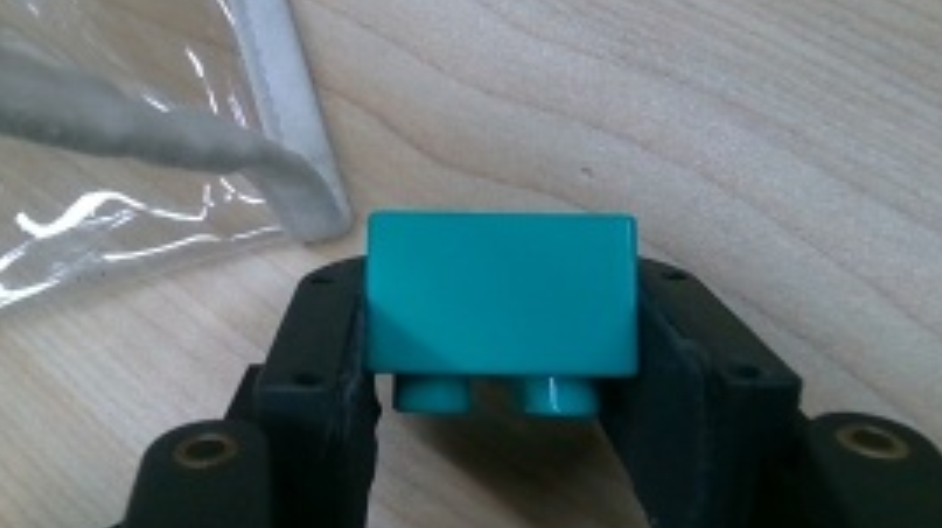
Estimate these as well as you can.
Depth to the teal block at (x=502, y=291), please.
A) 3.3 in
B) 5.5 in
A)
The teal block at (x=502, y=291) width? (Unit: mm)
18 mm.
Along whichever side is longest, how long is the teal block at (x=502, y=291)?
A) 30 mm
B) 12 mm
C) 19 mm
A)
